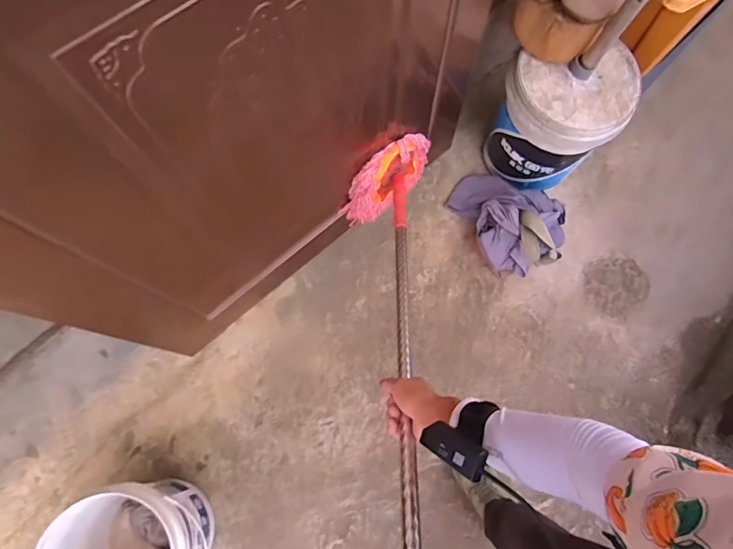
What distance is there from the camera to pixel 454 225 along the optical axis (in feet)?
4.270

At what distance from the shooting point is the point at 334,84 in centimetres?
70.7

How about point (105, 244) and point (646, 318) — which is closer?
point (105, 244)

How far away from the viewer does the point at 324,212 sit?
1070 mm

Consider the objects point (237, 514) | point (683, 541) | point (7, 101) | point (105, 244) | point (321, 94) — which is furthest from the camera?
point (237, 514)

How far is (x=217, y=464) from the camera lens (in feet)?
3.792

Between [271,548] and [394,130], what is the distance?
1.002 m

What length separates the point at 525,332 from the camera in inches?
47.64

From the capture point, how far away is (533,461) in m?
0.427

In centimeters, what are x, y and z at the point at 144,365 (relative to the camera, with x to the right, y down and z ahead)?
(-54.8, 22.5, 117.8)

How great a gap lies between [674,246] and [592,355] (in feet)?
1.411

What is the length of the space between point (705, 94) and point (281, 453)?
1.554 meters

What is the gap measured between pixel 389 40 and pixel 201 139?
1.086ft

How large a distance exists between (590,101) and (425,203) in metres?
0.504

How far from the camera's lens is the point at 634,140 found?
1297 millimetres

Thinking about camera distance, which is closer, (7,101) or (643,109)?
(7,101)

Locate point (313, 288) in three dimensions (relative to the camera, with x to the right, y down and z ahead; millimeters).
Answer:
(-140, 38, 1250)

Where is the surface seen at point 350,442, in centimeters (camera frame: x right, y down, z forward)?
(-3.8, 42.1, 115.0)

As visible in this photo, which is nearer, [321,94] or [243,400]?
[321,94]

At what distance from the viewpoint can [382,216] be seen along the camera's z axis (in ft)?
4.104

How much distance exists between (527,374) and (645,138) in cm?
79.0

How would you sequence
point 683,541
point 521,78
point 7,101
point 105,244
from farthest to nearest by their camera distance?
point 521,78, point 105,244, point 7,101, point 683,541

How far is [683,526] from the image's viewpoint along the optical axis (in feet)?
0.792
